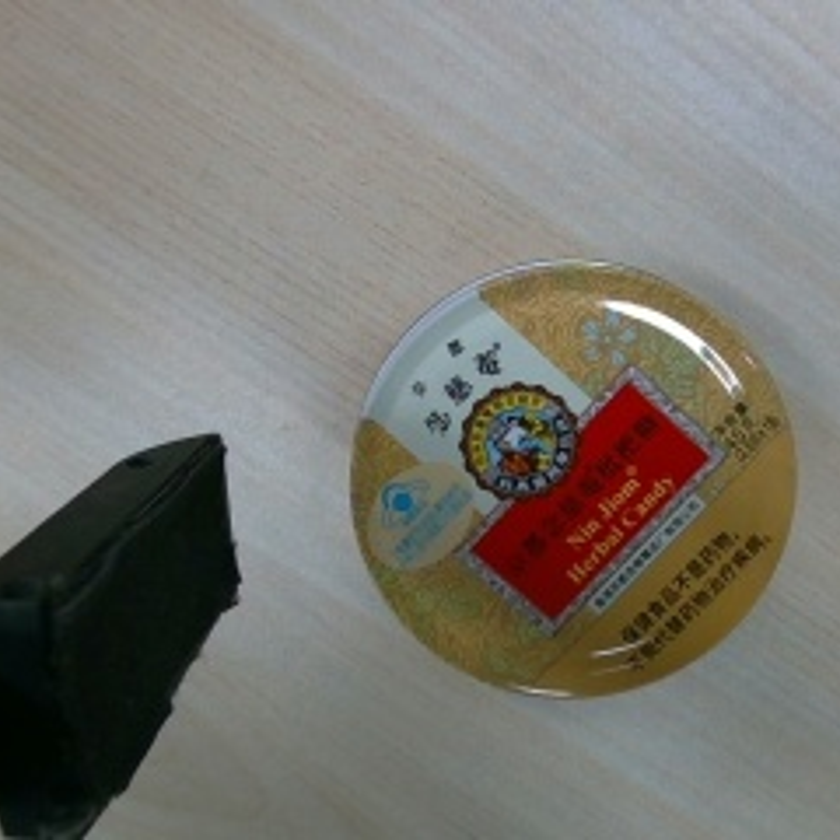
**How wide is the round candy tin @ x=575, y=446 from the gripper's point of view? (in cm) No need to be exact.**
That'd be about 7cm.

